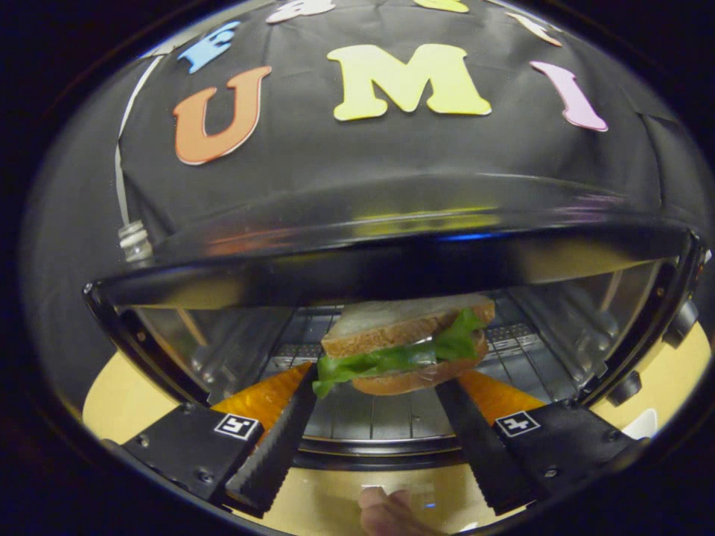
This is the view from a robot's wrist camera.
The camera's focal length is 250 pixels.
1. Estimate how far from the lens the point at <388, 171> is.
It's roughly 470 mm from the lens.
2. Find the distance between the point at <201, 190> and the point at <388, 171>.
461 mm
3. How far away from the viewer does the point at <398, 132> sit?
It's roughly 434 mm from the lens.
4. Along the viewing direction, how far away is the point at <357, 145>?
Maybe 460 mm.
